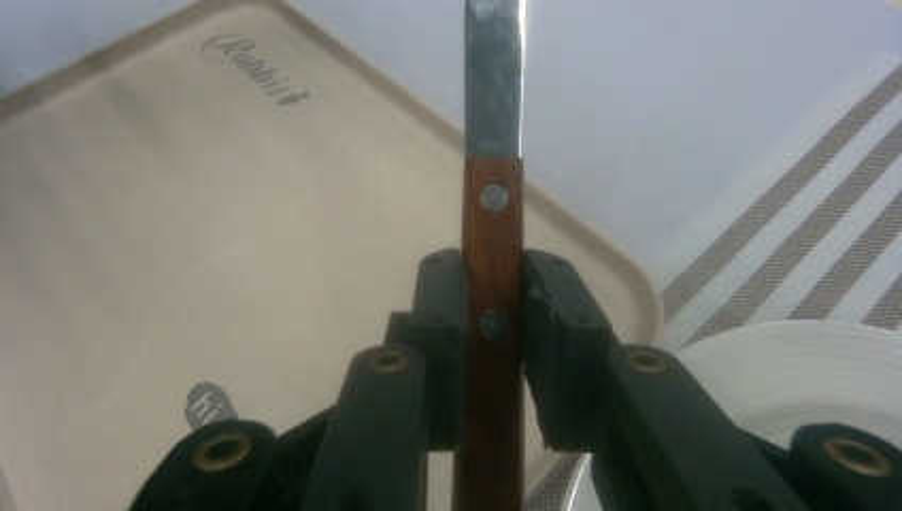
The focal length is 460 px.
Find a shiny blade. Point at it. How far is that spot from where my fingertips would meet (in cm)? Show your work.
Where the fingertips would meet: at (486, 282), depth ≈ 11.2 cm
Shiny blade: at (492, 47), depth ≈ 9.1 cm
Ahead = object depth − fingertip depth = 9.1 − 11.2 = -2.1 cm
Right of the fingertips ≈ -0.1 cm
Down from the fingertips ≈ -4.7 cm
Distance = √(ahead² + right² + down²) = √((-2.1)² + (-0.1)² + (-4.7)²) = 5.1 cm
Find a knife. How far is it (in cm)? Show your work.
Position in the image: (490, 454)
Edge pixels: (463, 255), (523, 255)
Size in the image = 523 − 463 = 60 px
Real size ≈ 1.1 cm
Depth = focal length × real size ÷ size in the image = 460 × 1.1 ÷ 60 = 8.4 cm
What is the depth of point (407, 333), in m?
0.071
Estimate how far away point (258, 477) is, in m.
0.052
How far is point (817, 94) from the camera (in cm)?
27.9
